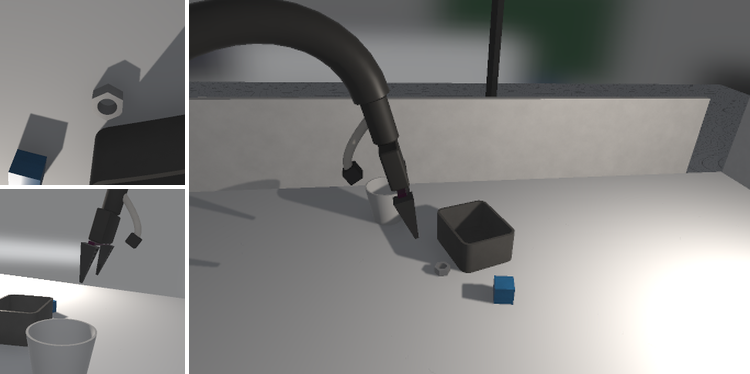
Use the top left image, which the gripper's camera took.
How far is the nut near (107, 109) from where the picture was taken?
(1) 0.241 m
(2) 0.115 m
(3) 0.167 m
1

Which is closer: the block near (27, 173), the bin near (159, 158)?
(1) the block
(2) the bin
2

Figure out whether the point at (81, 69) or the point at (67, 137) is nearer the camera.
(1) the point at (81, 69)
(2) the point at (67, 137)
1

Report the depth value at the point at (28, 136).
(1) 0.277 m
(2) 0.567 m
1

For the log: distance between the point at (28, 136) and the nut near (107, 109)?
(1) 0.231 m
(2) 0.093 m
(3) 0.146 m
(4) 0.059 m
2

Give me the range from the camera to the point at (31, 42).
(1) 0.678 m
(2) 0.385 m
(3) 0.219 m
3

